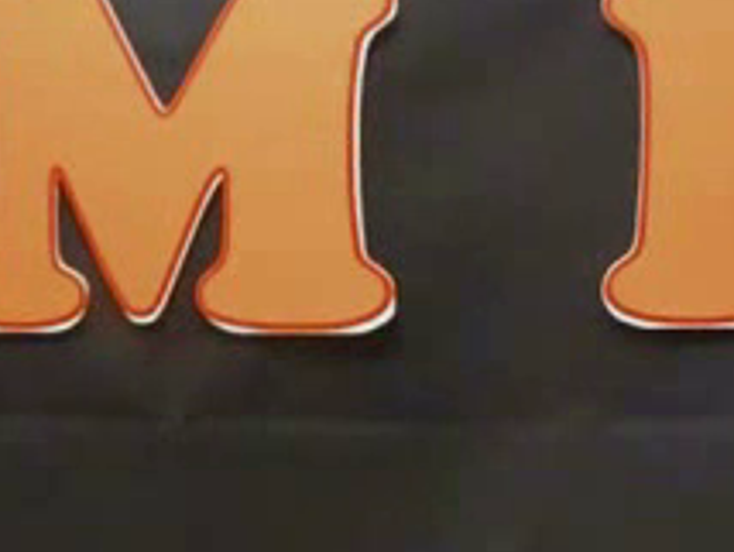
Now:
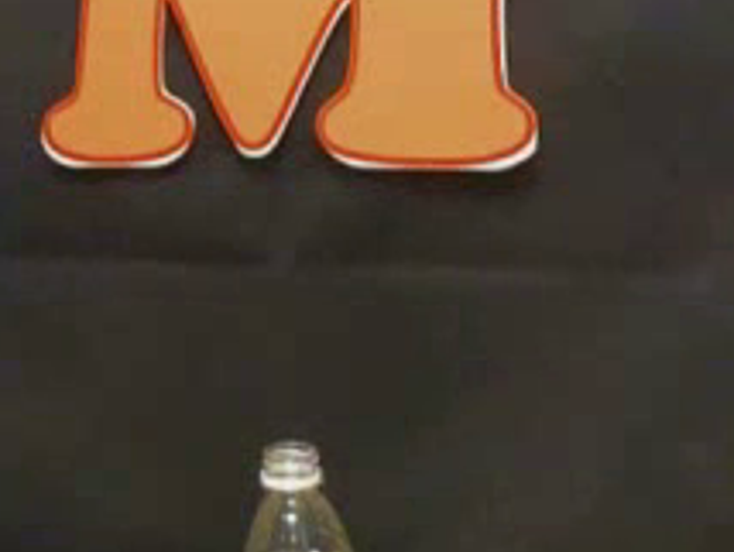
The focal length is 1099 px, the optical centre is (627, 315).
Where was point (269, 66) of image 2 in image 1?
[151, 239]
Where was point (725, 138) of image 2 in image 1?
[573, 294]
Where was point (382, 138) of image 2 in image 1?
[254, 306]
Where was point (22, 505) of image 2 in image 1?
out of view
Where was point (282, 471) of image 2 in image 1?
out of view
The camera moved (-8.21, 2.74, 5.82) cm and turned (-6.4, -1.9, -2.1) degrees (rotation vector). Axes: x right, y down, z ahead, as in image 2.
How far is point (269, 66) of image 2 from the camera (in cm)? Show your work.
In image 1: (151, 239)
Lens distortion: too large to triangulate
Depth ≈ 70.4 cm
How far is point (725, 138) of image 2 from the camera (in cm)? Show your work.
In image 1: (573, 294)
Lens distortion: too large to triangulate
Depth ≈ 74.6 cm
